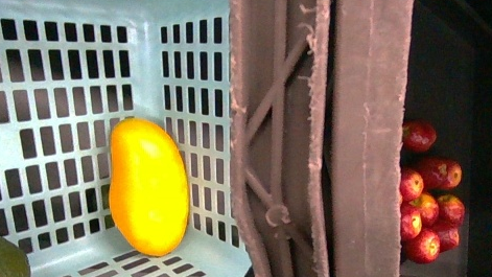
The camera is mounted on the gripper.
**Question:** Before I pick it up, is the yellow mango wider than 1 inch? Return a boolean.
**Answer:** true

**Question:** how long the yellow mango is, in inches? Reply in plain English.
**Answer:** Best guess, 4.1 inches.

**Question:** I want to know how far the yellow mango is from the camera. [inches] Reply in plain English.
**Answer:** 12.3 inches.

